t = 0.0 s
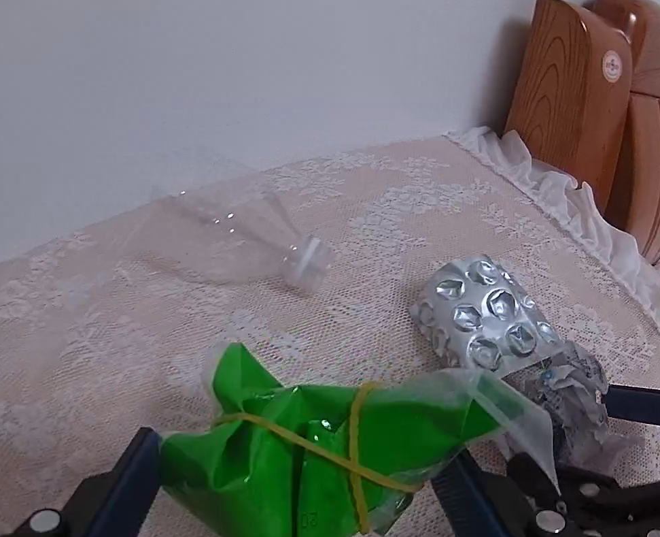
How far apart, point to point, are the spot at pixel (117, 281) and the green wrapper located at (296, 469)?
19.6 cm
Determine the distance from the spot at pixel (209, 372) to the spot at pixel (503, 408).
~14.5 cm
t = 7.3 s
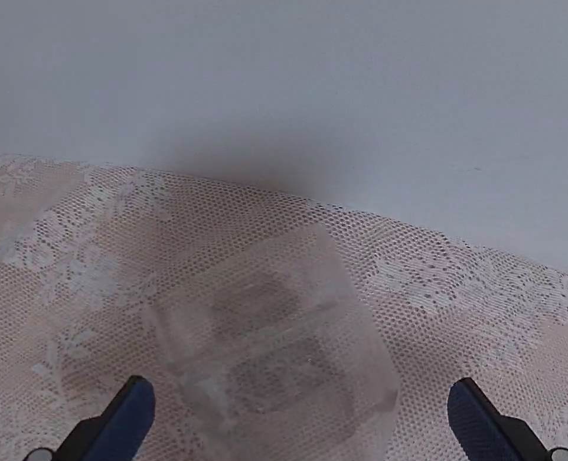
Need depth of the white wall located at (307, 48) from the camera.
Its depth is about 10.4 cm.
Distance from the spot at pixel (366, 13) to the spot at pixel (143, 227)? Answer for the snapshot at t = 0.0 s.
About 24.4 cm.
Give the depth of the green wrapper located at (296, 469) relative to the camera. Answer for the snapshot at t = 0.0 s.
Depth: 9.7 cm.
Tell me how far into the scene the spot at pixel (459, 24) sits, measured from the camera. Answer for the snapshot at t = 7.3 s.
The camera is 8.1 cm from the spot at pixel (459, 24).
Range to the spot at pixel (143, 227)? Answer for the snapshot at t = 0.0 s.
About 28.1 cm.
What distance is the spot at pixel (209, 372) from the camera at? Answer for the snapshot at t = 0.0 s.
The depth is 20.0 cm.
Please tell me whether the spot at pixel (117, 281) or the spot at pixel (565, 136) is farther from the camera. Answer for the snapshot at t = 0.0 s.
Looks like the spot at pixel (565, 136).
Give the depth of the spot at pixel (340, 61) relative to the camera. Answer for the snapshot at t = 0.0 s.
The depth is 31.9 cm.
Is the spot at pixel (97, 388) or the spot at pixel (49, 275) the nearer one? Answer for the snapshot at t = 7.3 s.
The spot at pixel (97, 388) is nearer the lens.
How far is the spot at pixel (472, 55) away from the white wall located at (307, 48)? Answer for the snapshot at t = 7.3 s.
It's about 4.9 cm.
